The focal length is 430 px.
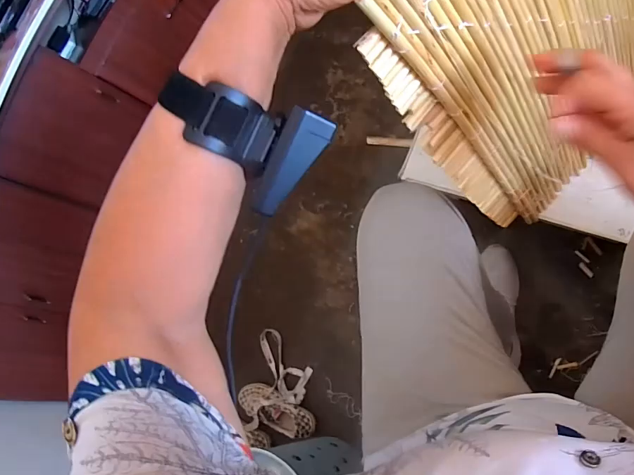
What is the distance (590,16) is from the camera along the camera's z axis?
1.067 ft

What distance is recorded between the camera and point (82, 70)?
2.875 feet

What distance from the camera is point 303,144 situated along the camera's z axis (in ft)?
0.820

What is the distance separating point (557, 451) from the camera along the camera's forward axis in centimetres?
21.0

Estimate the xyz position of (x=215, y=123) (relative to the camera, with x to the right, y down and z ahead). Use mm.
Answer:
(-56, -60, 223)

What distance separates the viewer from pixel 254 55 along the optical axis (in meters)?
0.218

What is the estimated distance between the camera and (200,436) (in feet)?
0.676

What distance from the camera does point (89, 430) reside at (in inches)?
7.05

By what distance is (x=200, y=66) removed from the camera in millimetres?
218

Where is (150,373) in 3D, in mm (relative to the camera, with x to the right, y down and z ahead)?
(-92, 71, 213)

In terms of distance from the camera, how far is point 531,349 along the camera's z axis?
748mm
